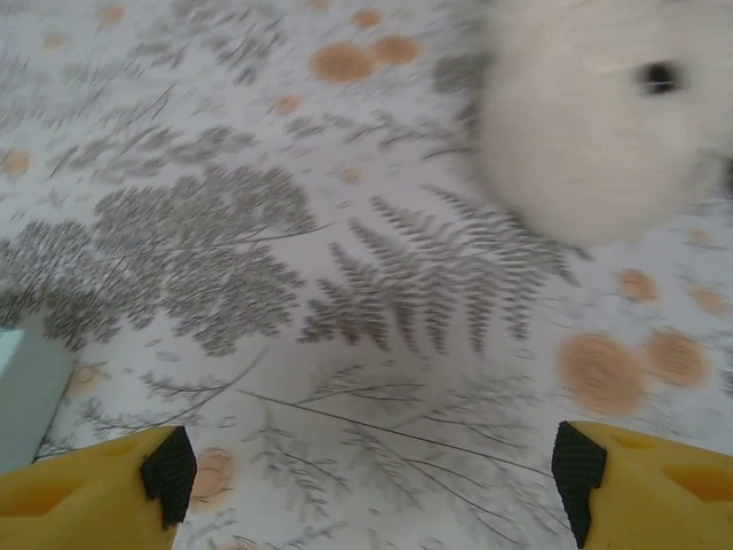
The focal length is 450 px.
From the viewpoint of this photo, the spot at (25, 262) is 204 mm away.
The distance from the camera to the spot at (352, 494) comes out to 171 mm.
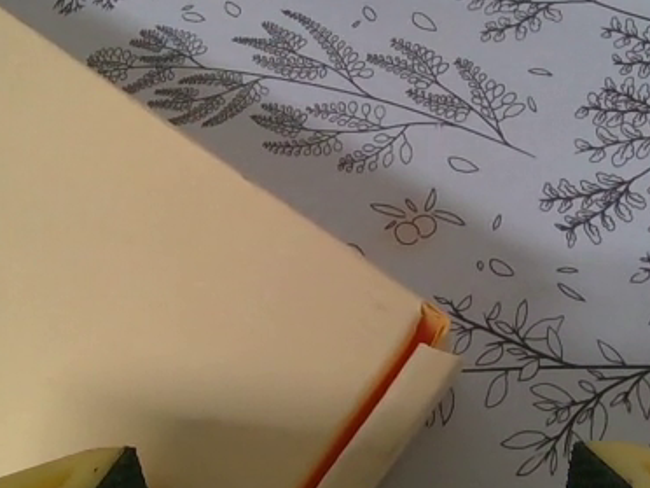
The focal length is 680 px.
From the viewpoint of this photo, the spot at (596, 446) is 86 mm away.
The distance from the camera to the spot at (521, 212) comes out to 138 mm.
